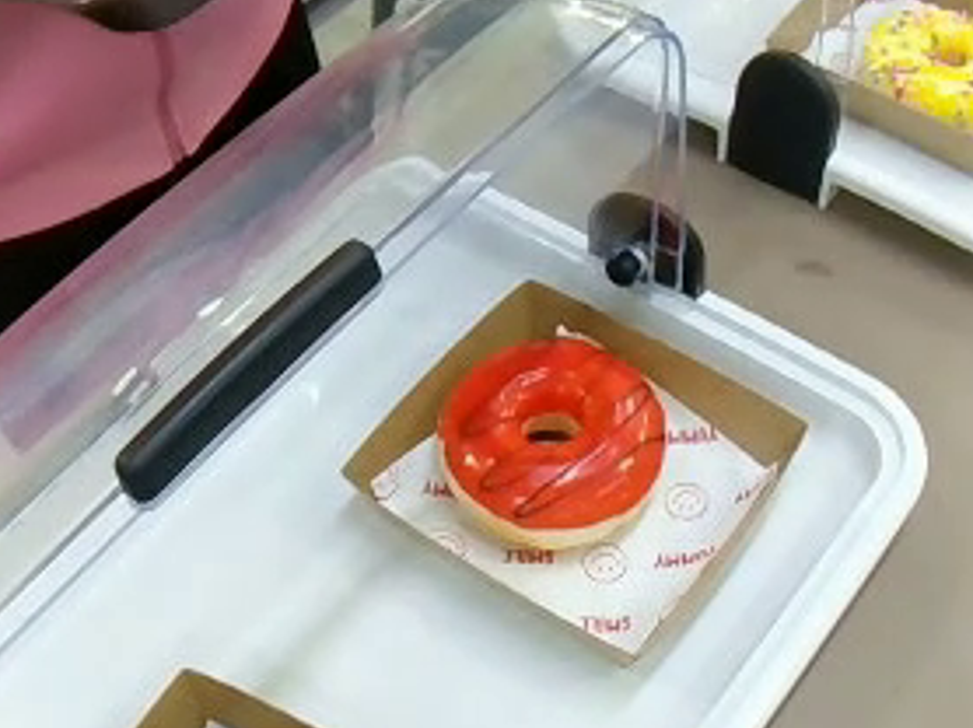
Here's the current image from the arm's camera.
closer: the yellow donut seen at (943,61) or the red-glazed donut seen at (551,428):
the red-glazed donut
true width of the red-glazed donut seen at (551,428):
4 inches
